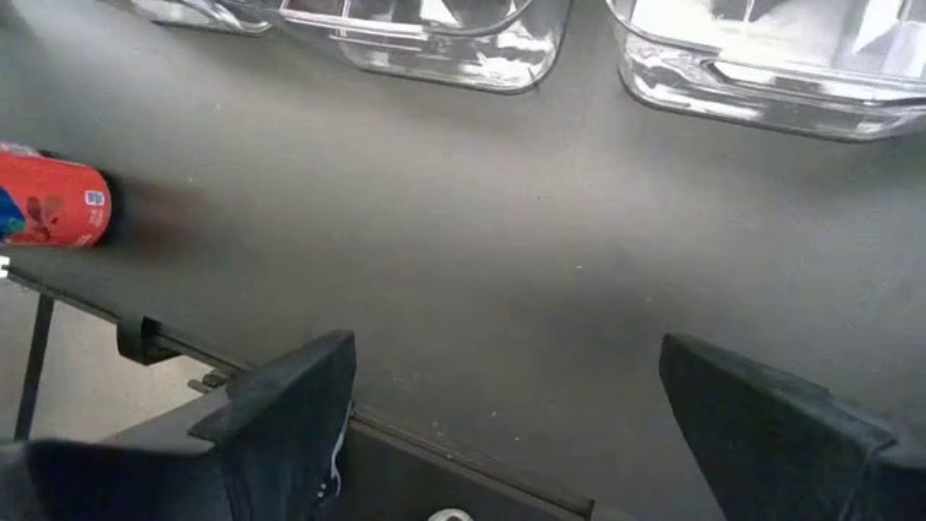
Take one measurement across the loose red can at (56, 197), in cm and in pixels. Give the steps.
Physical size ≈ 6.3 cm
Edge pixels: (56, 158), (56, 245)
Size in the image = 245 − 158 = 87 px
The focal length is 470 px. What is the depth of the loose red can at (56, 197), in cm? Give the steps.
Distance = focal length × physical size ÷ size in the image = 470 × 6.3 ÷ 87 = 34.0 cm
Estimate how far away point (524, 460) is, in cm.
28.6
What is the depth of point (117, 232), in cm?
37.3
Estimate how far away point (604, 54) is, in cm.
26.7
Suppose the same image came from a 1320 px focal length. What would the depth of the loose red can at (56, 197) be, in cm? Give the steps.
Distance = focal length × physical size ÷ size in the image = 1320 × 6.3 ÷ 87 = 95.6 cm
